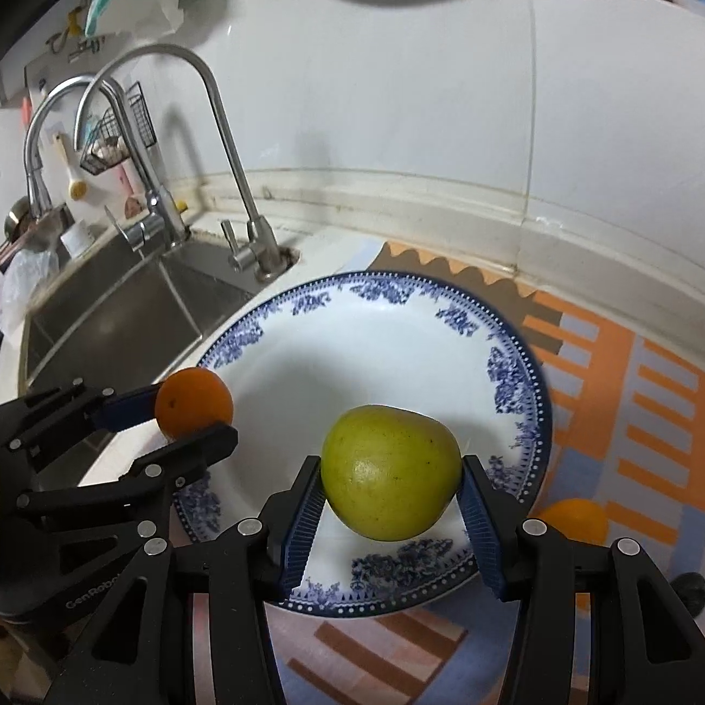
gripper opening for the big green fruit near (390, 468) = 4.3 cm.
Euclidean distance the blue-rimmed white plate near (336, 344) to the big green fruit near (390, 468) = 13.2 cm.
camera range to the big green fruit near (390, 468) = 9.2 cm.
